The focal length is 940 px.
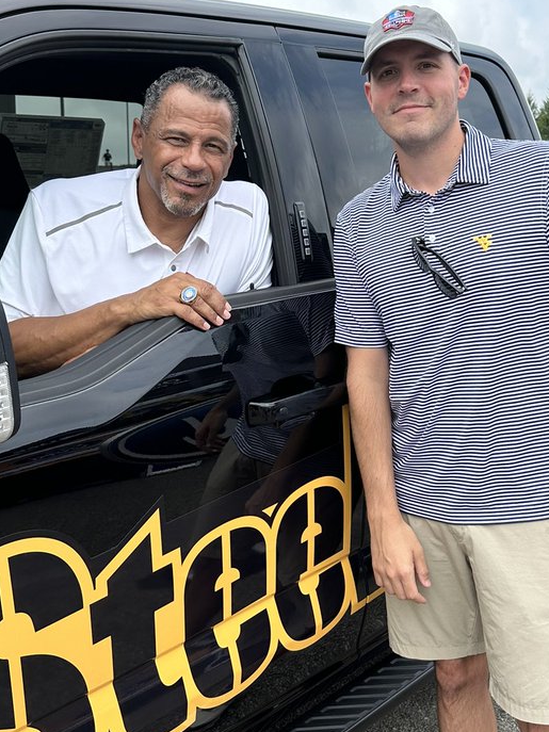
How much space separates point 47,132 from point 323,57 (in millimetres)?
909

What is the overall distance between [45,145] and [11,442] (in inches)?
60.6

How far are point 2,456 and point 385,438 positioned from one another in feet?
2.66

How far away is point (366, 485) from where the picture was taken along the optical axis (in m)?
1.97

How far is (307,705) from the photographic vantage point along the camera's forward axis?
221 centimetres

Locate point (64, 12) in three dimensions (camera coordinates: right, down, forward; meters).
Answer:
(-0.39, -0.65, 1.73)

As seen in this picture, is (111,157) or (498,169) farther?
(111,157)

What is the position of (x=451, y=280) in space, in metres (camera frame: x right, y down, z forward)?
(0.34, -0.17, 1.79)

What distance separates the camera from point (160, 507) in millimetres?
1693

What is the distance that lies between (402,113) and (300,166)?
0.40 m

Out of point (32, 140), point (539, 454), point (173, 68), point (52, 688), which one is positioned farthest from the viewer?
point (32, 140)

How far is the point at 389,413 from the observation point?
198 centimetres

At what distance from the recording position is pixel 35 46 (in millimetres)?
1673

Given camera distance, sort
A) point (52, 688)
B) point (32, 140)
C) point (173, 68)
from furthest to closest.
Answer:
point (32, 140) > point (173, 68) > point (52, 688)

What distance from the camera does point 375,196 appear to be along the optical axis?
6.42 ft

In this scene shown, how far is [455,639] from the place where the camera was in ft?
6.72

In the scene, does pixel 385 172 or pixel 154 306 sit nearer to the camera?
pixel 154 306

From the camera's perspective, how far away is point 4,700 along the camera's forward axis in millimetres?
1483

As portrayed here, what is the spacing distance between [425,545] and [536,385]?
0.42m

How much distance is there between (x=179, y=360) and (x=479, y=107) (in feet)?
5.44

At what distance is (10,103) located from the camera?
8.70 ft

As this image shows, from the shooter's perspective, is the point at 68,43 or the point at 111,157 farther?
the point at 111,157

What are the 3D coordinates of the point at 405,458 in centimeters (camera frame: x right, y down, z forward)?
(27, 19, 196)
